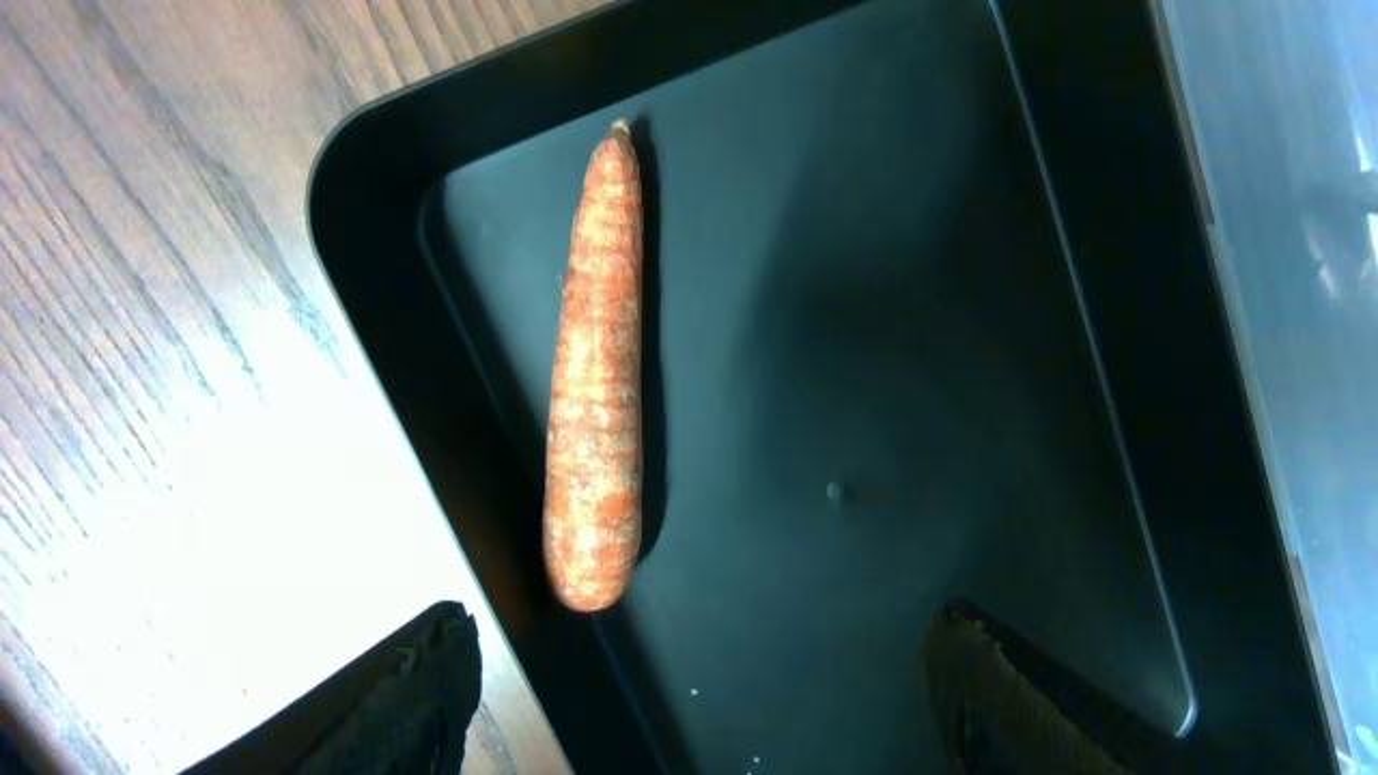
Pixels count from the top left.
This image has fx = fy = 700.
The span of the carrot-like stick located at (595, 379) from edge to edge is 2 centimeters.
